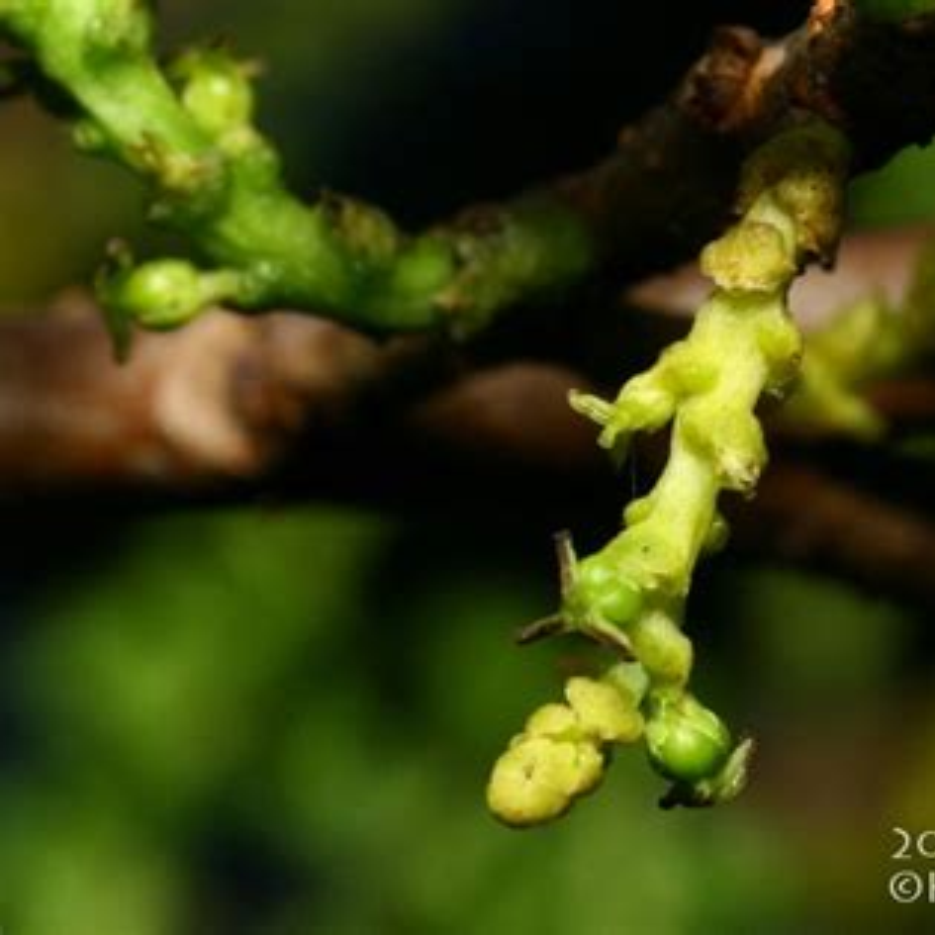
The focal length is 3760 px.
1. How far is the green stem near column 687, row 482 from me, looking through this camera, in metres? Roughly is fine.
Looks like 0.13 metres.
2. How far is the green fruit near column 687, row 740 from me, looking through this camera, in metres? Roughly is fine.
Looks like 0.13 metres.
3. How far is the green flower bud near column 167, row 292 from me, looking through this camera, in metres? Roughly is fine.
Looks like 0.15 metres.
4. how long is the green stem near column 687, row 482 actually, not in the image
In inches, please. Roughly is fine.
I'd put the green stem near column 687, row 482 at 1 inch.
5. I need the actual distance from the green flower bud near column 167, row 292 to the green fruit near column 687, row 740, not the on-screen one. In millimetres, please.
Looks like 37 millimetres.
